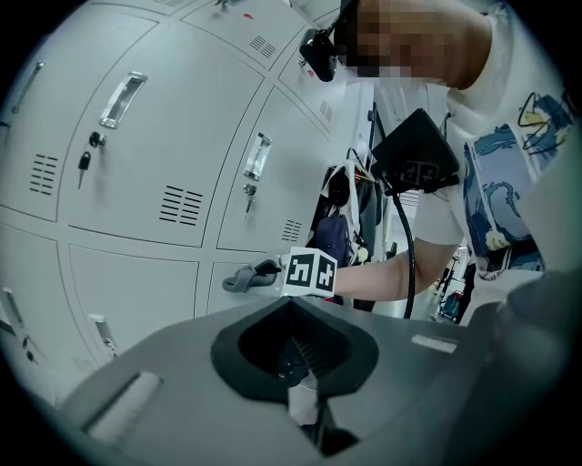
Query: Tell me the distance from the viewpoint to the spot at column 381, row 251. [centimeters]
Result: Approximately 108.9 centimeters.
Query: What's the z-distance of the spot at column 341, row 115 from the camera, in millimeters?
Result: Approximately 1064 millimeters.
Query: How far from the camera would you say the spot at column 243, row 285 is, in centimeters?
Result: Approximately 25.9 centimeters.
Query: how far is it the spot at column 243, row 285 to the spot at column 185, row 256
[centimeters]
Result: Approximately 12.3 centimeters.
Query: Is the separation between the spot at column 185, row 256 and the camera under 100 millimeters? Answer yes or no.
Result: No.
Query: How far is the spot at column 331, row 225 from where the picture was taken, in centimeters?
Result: Approximately 82.5 centimeters.
